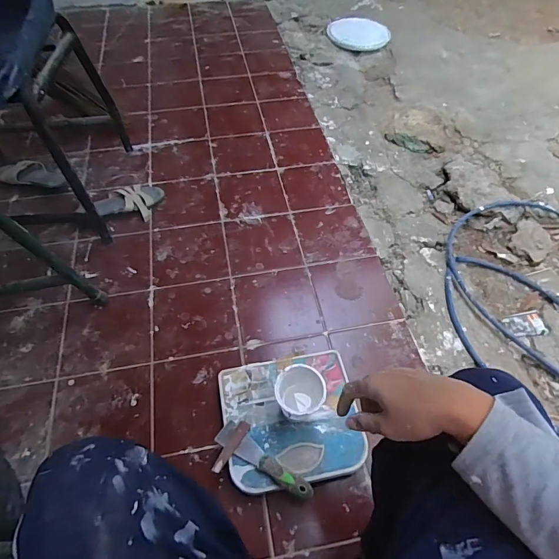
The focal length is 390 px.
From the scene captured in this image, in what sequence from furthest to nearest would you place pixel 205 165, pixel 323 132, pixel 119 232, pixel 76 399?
pixel 323 132, pixel 205 165, pixel 119 232, pixel 76 399

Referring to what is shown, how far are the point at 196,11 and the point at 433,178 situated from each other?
1607 millimetres

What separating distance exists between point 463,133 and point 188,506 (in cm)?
157.3

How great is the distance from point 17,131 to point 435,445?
1549mm

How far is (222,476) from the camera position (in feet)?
2.41

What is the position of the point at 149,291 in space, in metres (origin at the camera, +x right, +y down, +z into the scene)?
(-0.331, 0.031, 0.988)

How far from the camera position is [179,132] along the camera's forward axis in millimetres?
1405

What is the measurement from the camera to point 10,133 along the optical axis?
1.30 m

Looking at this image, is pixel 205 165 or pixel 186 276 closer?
pixel 186 276

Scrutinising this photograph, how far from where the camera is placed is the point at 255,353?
0.89 m

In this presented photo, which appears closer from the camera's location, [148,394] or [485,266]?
[148,394]

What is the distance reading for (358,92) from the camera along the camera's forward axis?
165.4 centimetres

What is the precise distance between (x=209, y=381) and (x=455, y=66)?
1790 millimetres

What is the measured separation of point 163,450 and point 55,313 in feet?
1.48

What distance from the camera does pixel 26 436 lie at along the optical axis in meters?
0.78

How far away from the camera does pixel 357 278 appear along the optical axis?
3.322ft

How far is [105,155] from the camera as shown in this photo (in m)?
1.33

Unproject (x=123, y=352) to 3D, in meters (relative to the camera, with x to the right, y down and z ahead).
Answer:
(-0.360, 0.167, 0.892)

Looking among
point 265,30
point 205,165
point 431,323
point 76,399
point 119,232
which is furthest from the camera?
point 265,30

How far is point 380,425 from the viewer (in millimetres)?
389

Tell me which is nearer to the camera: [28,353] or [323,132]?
[28,353]

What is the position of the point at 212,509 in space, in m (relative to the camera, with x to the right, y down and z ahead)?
(-0.068, 0.234, 0.393)

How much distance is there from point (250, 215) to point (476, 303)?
2.171ft
